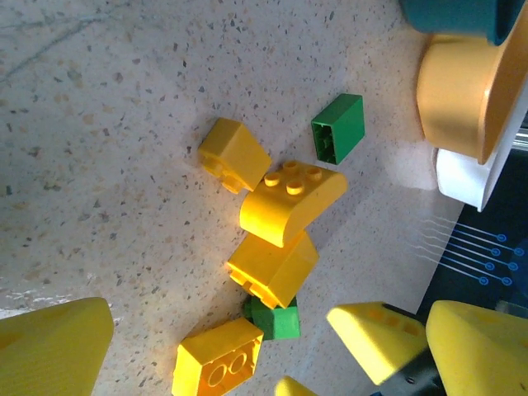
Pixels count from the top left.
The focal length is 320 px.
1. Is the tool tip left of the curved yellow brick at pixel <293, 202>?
yes
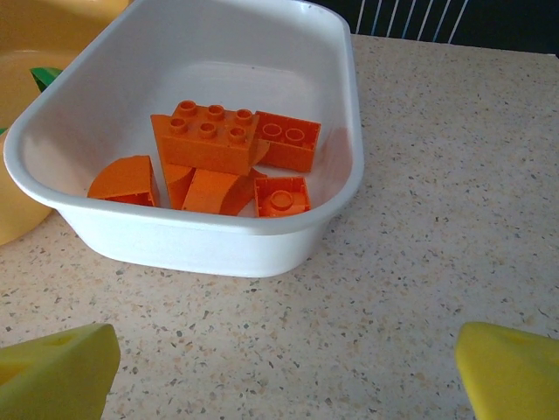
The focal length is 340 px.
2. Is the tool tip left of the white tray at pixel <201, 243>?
no
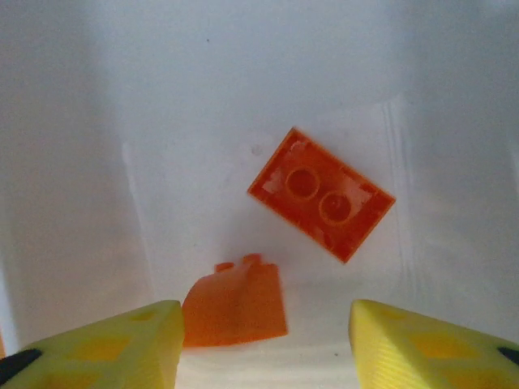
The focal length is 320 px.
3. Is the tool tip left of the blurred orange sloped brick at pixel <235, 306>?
no
